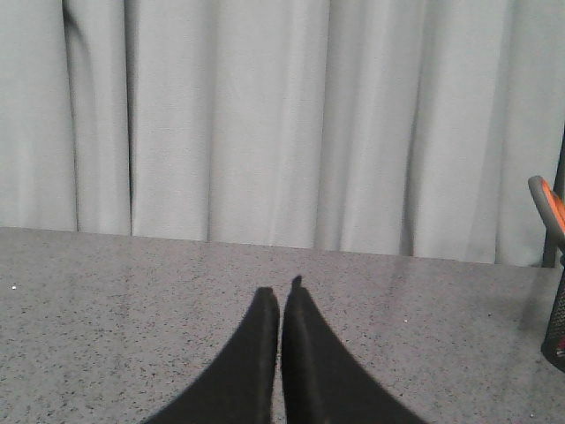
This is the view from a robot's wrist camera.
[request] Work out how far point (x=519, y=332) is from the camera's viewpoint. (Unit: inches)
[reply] around 18.4 inches
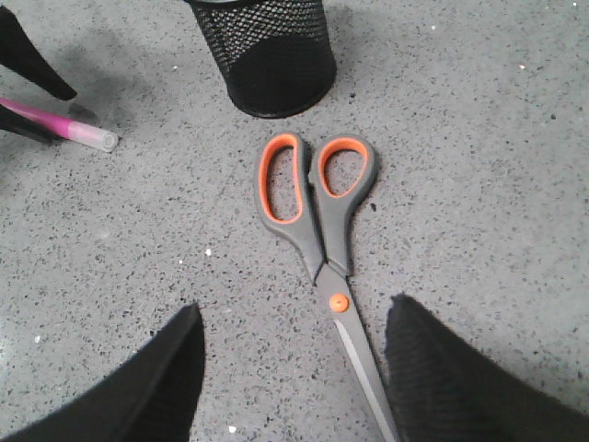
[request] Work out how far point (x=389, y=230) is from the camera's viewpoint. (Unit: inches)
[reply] around 10.2 inches
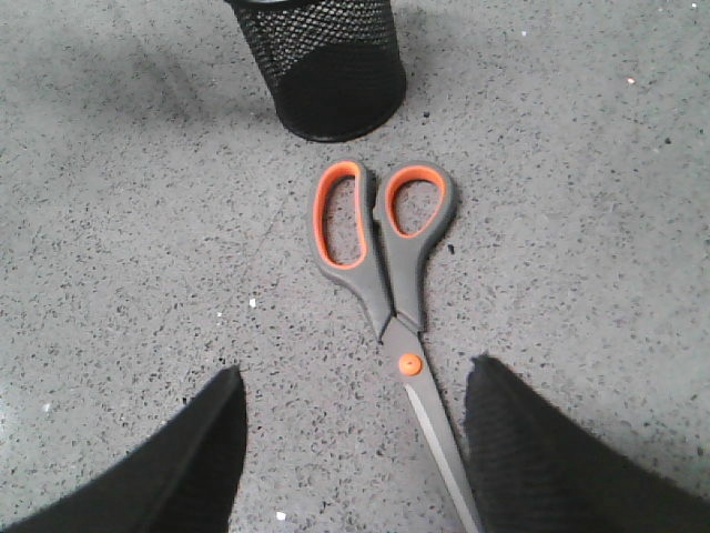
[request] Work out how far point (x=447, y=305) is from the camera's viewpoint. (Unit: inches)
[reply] around 10.0 inches
